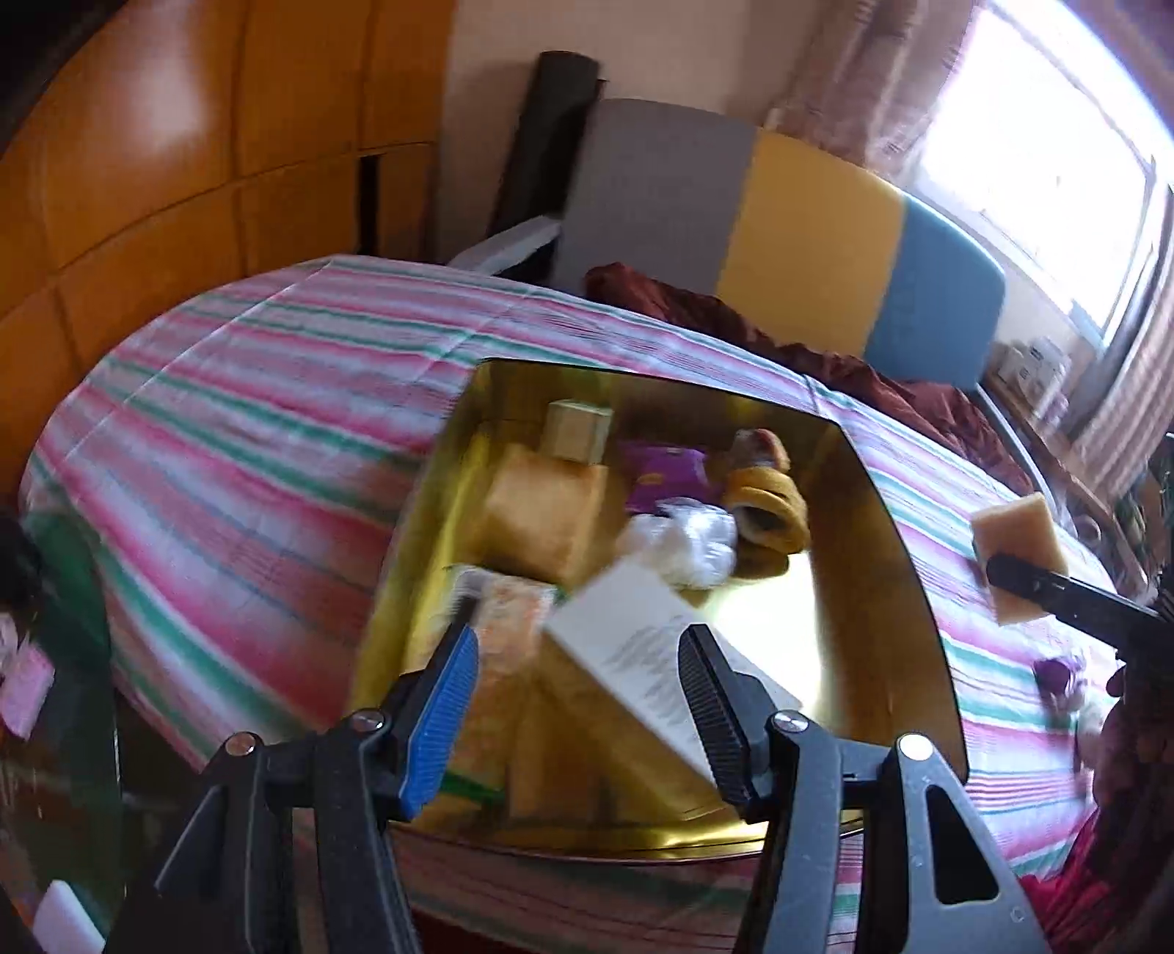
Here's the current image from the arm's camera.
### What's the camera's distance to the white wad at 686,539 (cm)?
22 centimetres

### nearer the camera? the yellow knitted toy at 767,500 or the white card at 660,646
the white card

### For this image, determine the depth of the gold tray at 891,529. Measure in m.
0.24 metres

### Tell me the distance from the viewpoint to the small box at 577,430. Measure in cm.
25 centimetres

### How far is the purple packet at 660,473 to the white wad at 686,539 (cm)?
6 centimetres

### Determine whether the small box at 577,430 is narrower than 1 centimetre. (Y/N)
N

